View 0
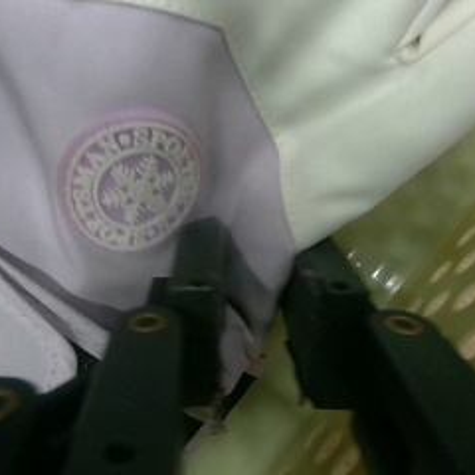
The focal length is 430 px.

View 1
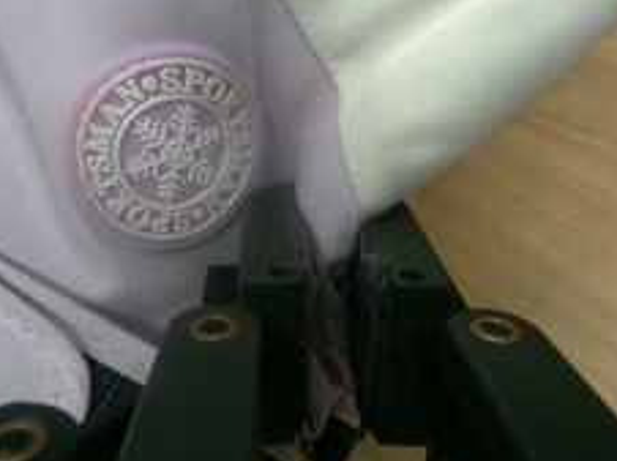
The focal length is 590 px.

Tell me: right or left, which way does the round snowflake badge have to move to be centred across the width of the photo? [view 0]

right

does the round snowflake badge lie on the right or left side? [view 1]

left

